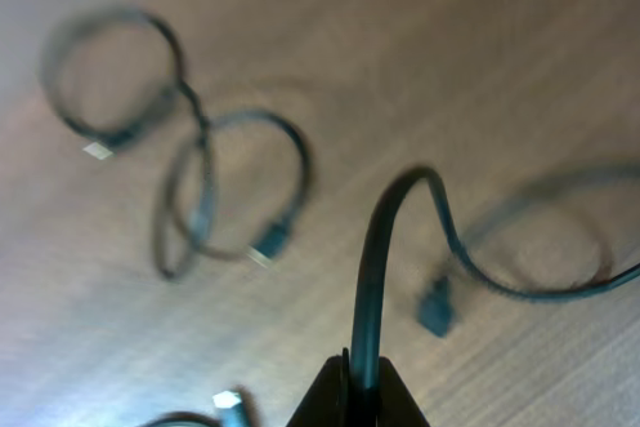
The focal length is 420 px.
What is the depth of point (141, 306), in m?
0.276
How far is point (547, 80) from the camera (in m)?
0.263
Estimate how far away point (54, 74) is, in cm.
33.6
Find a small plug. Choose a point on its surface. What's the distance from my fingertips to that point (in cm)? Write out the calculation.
Where the fingertips would meet: at (359, 377), depth ≈ 9.5 cm
Small plug: at (434, 314), depth ≈ 24.4 cm
Forward = object depth − fingertip depth = 24.4 − 9.5 = 14.9 cm
Right of the fingertips ≈ 4.4 cm
Down from the fingertips ≈ 1.8 cm
Distance = √(forward² + right² + down²) = √(14.9² + 4.4² + 1.8²) = 15.6 cm
